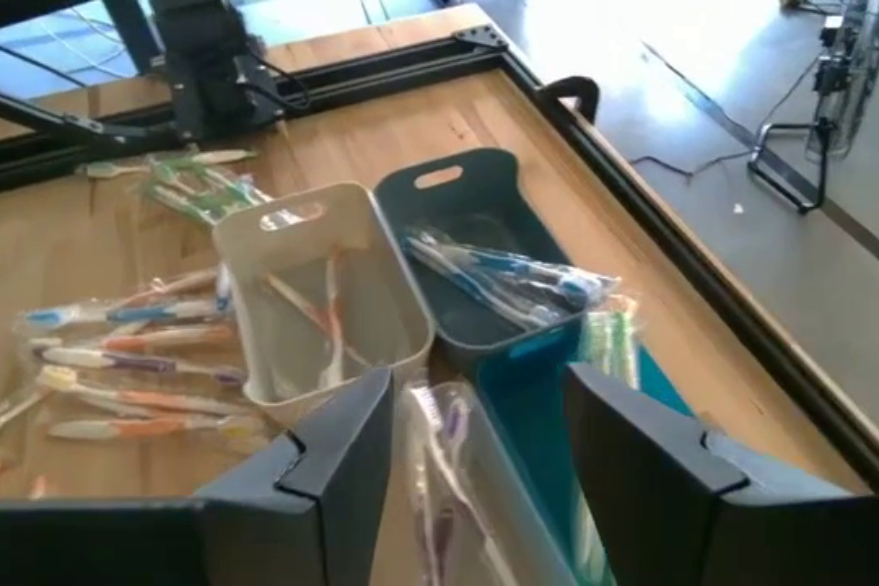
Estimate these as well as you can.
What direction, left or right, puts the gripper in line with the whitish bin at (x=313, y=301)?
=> Pretty sure it's left.
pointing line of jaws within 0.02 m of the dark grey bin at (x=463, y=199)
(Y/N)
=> N
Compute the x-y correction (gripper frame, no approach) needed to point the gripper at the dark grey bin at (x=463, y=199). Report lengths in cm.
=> In gripper coordinates, pointing the fingers straight at the dark grey bin at (x=463, y=199) calls for a shift of 1.5 cm right and 4.2 cm down.
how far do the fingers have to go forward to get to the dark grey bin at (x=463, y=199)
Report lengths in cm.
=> The dark grey bin at (x=463, y=199) is 43.1 cm ahead.
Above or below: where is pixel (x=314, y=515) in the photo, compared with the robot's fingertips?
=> Pixel (x=314, y=515) appears below the robot's fingertips in the photo.
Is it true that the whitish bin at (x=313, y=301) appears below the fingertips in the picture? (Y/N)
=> N.
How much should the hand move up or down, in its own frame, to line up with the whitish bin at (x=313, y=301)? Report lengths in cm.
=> The gripper's vertical error to the whitish bin at (x=313, y=301), expressed in its own frame, is 12.5 cm down.
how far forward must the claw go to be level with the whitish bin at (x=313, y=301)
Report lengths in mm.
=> It's 360 mm.
